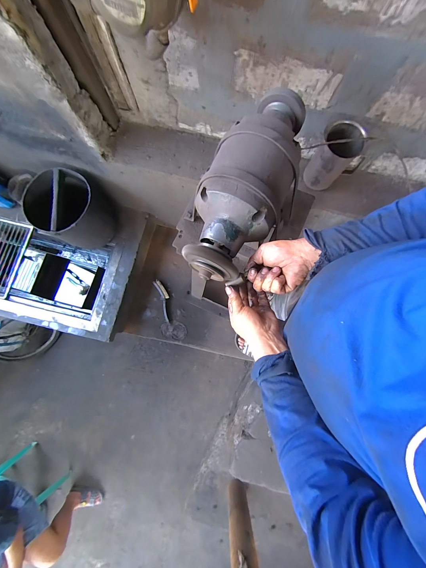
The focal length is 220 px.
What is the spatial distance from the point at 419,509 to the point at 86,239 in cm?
134.0

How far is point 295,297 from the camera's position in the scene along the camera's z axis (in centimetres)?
57.1

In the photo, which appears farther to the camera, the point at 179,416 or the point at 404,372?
the point at 179,416

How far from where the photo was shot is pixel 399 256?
24.8 centimetres

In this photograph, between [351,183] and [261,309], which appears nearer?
[261,309]

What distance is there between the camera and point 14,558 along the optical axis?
4.082ft

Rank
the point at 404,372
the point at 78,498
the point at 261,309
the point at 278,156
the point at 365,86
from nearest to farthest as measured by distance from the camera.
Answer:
the point at 404,372 < the point at 278,156 < the point at 261,309 < the point at 365,86 < the point at 78,498

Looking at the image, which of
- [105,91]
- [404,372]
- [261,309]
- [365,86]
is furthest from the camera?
[105,91]

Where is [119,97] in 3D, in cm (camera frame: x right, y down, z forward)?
(-33.5, -67.4, 85.2)

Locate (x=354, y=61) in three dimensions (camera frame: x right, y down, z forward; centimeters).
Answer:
(36.3, -56.4, 58.8)

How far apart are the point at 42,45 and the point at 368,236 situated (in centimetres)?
90.5

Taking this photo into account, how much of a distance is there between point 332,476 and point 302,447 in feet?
0.129

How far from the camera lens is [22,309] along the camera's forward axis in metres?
1.220

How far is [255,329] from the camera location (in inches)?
16.01

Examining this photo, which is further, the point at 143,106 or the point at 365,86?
the point at 143,106

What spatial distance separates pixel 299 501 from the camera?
0.830ft

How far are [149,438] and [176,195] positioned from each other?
2007 mm

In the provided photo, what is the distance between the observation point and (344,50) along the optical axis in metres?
0.574

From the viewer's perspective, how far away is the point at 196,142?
36.39 inches

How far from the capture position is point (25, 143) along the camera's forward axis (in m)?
0.980

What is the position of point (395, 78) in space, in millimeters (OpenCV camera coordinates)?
(482, -537, 602)

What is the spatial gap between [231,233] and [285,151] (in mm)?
172

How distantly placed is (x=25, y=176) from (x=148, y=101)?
0.822 meters
